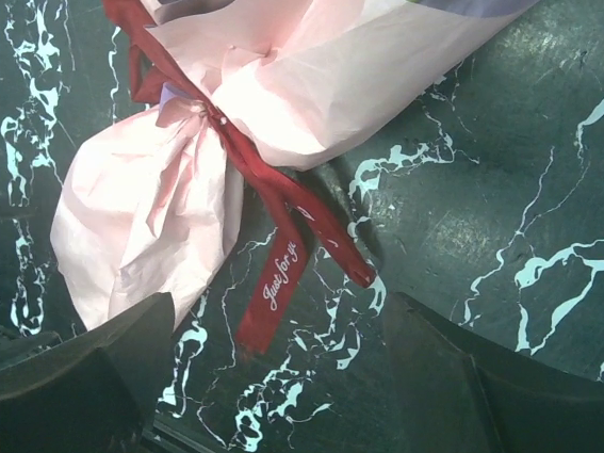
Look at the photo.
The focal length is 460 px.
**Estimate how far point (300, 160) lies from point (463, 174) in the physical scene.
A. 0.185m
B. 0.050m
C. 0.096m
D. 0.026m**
C.

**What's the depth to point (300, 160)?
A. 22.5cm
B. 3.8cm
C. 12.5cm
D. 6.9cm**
A.

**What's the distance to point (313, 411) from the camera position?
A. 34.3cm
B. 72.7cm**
A.

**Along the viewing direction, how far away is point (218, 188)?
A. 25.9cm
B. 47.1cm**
A.

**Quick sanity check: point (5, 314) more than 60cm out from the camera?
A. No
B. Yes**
A.

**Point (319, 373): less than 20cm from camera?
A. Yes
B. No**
B.

